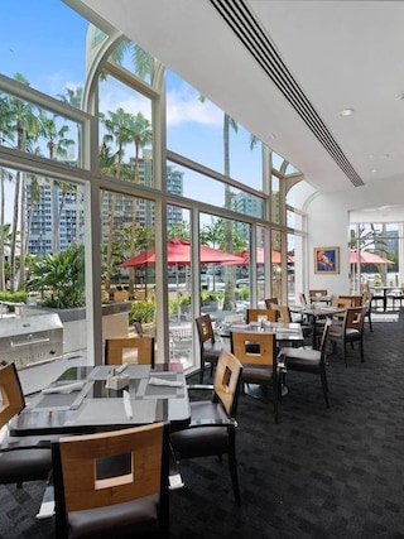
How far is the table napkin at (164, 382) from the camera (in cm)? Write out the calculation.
Edges: (148, 380), (184, 385)
Actual size ≈ 25.2 cm
Apparent size = sqrt((184 - 148)^2 + (385 - 380)^2) = 36 px
Focal length ≈ 330 px
Distance from the camera = focal length * actual size / apparent size = 330 * 25.2 / 36 = 231.0 cm
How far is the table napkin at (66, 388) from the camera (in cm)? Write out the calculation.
Edges: (41, 392), (84, 384)
Actual size ≈ 29.6 cm
Apparent size = sqrt((84 - 41)^2 + (392 - 384)^2) = 44 px
Distance from the camera = focal length * actual size / apparent size = 330 * 29.6 / 44 = 222.0 cm
